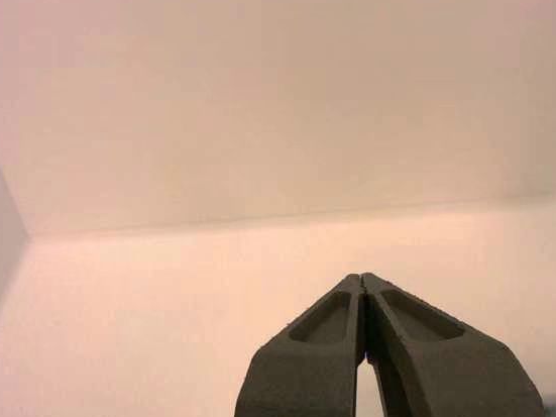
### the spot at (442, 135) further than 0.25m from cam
yes

